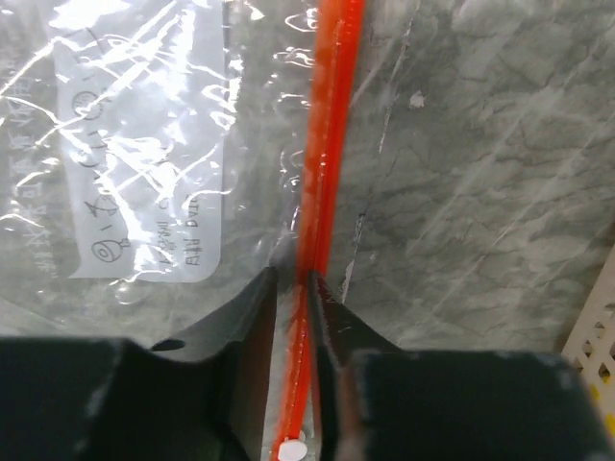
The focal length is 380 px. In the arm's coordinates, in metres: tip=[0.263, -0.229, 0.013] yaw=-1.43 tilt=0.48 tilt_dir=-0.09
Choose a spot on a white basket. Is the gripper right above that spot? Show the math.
White basket: at (590, 346)
Spot straight below the gripper: (290, 273)
Gap right in the image ≈ 0.121 m
Gap up in the image ≈ -0.026 m
Image right, in the arm's axes = (cos(yaw), sin(yaw)) = (cos(-1.43), sin(-1.43)) = (0.140, -0.990)
Image up, in the arm's axes = (-sin(yaw), cos(yaw)) = (0.990, 0.140)
Move = gap right × image right + gap up × image up = 0.121 × (0.140, -0.990) + (-0.026) × (0.990, 0.140) = (-0.009, -0.123) m
New position = tip + move = (0.263, -0.229) + (-0.009, -0.123) = (0.254, -0.352) m
Distance to move = √((-0.009)² + (-0.123)²) = 0.123 m
Lined up (within 0.02 m)? 0.123 ≥ 0.02, so no
